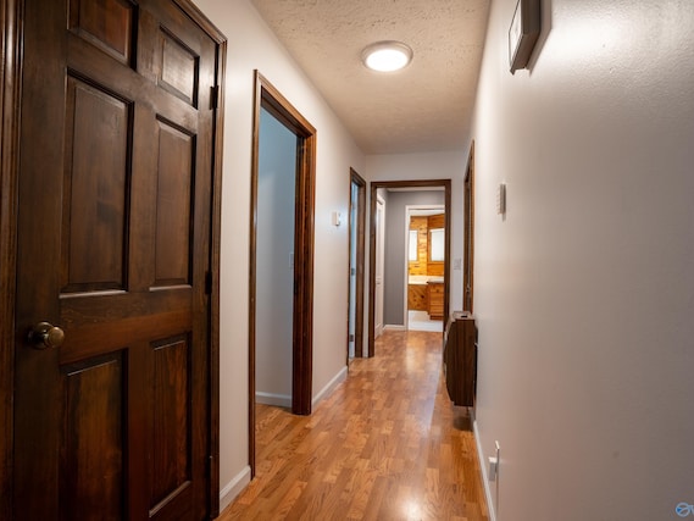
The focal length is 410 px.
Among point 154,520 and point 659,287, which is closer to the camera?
point 659,287

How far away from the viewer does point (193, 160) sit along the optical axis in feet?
5.24

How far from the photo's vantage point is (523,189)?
1238 millimetres

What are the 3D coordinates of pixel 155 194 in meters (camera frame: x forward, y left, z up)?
(1.40, 0.67, 0.23)

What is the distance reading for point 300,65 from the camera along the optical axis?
270 centimetres

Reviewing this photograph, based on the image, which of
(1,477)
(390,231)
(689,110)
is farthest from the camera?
(390,231)

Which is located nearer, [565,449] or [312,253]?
[565,449]

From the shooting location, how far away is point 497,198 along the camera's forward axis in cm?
178

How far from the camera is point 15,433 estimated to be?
3.05ft

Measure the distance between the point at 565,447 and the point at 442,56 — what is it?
2415mm

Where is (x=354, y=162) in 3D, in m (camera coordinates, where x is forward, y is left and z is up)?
(4.30, -0.07, 1.03)

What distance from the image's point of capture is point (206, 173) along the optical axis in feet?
5.49

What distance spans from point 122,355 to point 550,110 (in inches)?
54.7

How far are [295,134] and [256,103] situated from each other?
889 mm

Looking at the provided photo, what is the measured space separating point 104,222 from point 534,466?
1368mm

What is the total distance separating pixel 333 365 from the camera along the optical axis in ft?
11.9

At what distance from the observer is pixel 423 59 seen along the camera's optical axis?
2.60 m

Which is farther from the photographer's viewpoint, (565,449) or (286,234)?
(286,234)

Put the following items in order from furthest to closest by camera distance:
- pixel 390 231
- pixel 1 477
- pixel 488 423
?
pixel 390 231 > pixel 488 423 > pixel 1 477

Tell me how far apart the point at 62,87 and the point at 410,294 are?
7.80m

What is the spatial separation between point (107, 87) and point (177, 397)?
109 cm

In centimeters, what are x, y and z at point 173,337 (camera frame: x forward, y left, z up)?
(151, 65, -29)

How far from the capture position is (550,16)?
93 centimetres
